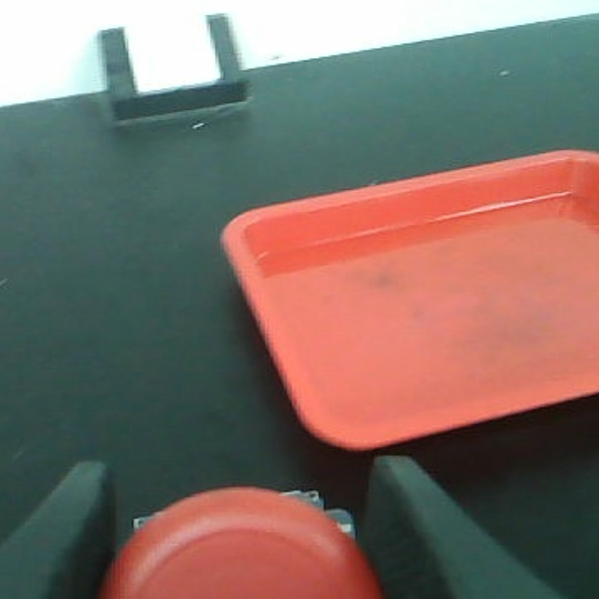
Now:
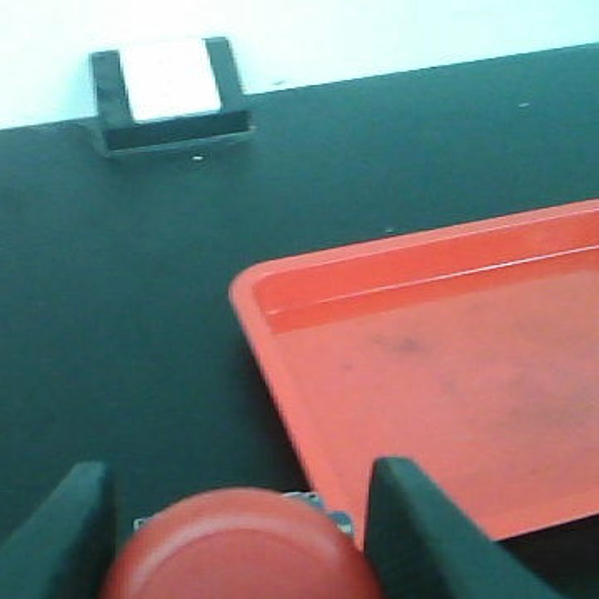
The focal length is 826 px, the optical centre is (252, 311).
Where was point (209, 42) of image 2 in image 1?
[210, 18]
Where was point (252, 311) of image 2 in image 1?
[243, 253]
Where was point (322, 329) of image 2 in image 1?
[307, 269]
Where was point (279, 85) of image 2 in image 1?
[275, 60]
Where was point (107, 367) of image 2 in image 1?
[114, 304]
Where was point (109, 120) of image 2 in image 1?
[117, 93]
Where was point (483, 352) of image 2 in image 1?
[451, 285]
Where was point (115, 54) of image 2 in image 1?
[121, 31]
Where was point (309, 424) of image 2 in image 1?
[290, 341]
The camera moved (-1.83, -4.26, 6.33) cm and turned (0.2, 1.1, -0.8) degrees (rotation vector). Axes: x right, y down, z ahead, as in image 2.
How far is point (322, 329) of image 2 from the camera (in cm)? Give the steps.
Same point in image 1: (307, 269)
Lens distortion: small
Corrected for the turn = (307, 269) rotated by (-0.2, -1.1, 0.8) degrees = (292, 273)
Shift in y = 273 - 329 = -56 px
Pixels from centre = 273 - 311 = -38 px
Depth = (focal length * move down - pixels from centre * move ahead) / shift = (826 * (-4.26) - (-38) * 6.33) / (-56) = (-3518.76 - (-240.54)) / (-56) = -3278.22 / (-56) = 58.5 cm
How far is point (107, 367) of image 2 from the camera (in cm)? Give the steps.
Same point in image 1: (114, 304)
Lens distortion: small
Corrected for the turn = (114, 304) rotated by (-0.2, -1.1, 0.8) degrees = (98, 305)
Shift in y = 305 - 367 = -62 px
Pixels from centre = 305 - 311 = -6 px
Depth = (focal length * move down - pixels from centre * move ahead) / shift = (826 * (-4.26) - (-6) * 6.33) / (-62) = (-3518.76 - (-37.98)) / (-62) = -3480.78 / (-62) = 56.1 cm
